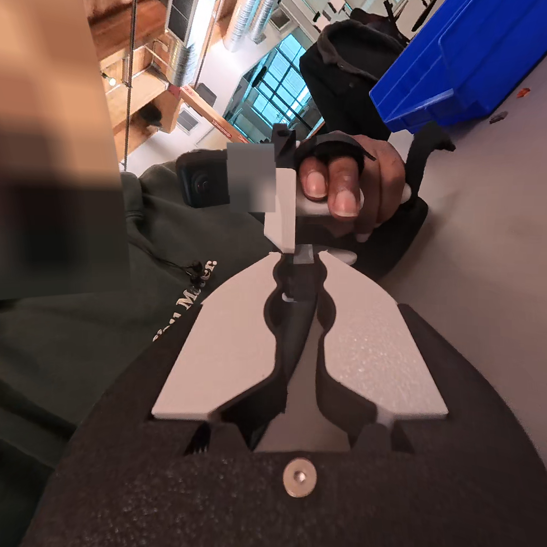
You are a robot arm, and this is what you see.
Looking at point (238, 303) and point (413, 147), the camera sits closer to point (238, 303).
Point (423, 279) is at a depth of 23.7 centimetres.
The photo places point (298, 443) at a depth of 24.1 centimetres.
Point (196, 165) appears at a camera distance of 24.2 centimetres.
The 3D distance between point (423, 279) and point (196, 165) comes to 21.2 centimetres.
The front-to-back separation from point (440, 327) back to point (410, 232) is 9.1 centimetres.
